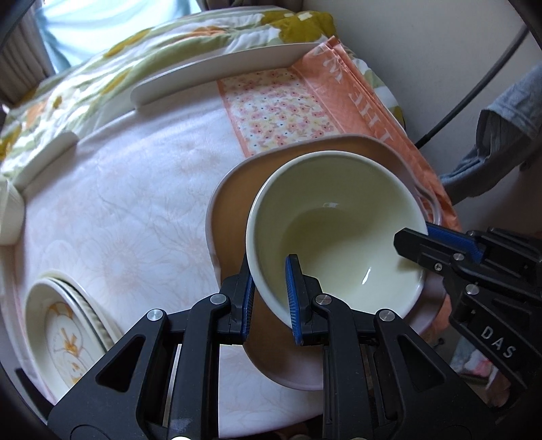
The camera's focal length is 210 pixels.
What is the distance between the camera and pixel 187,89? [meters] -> 0.221 m
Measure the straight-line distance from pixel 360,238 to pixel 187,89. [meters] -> 0.257 m
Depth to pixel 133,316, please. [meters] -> 0.138 m
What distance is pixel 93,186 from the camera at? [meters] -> 0.178 m
